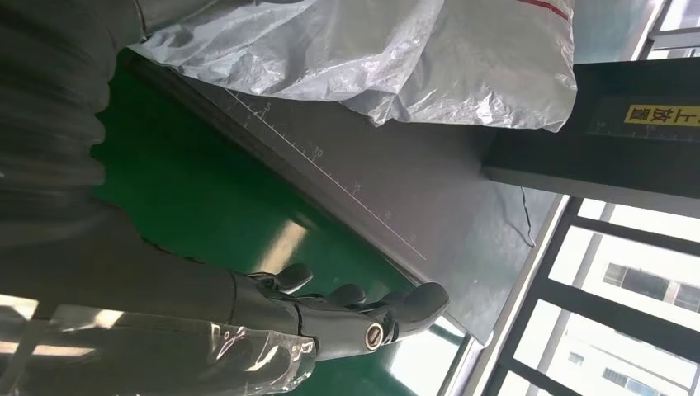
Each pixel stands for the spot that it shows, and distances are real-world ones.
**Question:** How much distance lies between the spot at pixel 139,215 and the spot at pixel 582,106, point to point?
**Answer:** Estimated: 41.4 cm.

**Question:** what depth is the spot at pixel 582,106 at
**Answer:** Estimated at 36.6 cm.

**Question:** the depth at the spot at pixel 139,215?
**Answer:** Approximately 20.9 cm.

